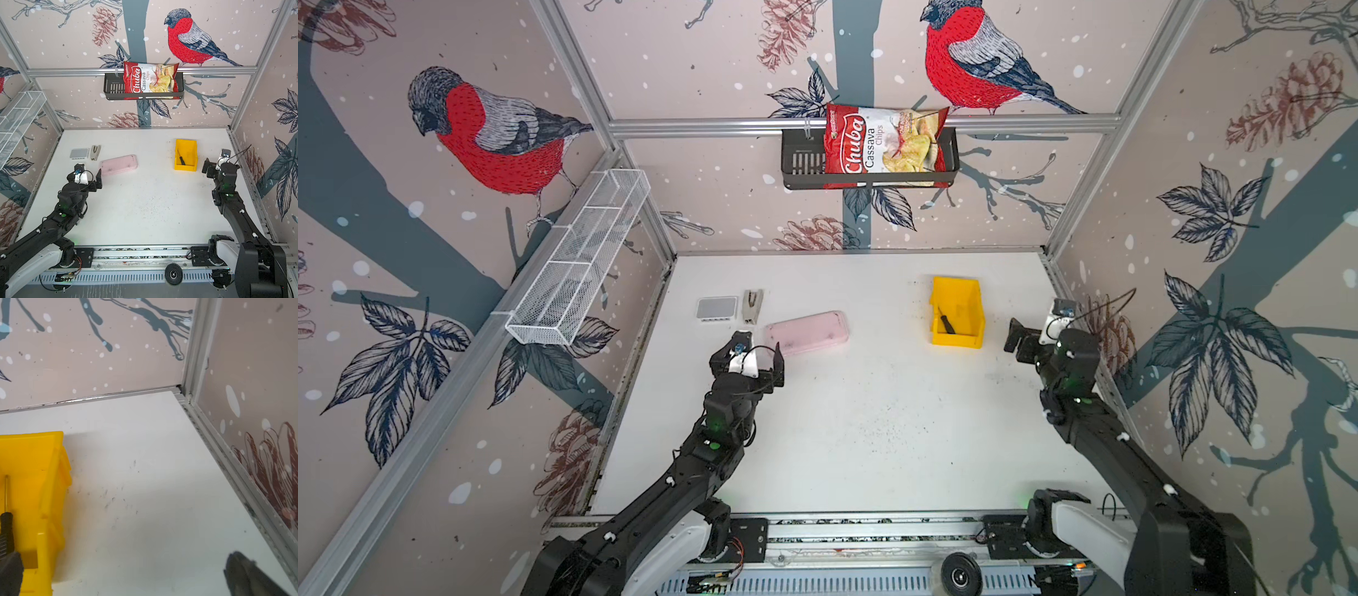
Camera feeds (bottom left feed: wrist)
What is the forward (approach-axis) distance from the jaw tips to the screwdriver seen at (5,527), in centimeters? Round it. around 13cm
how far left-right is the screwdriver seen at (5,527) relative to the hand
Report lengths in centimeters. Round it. left: 15cm
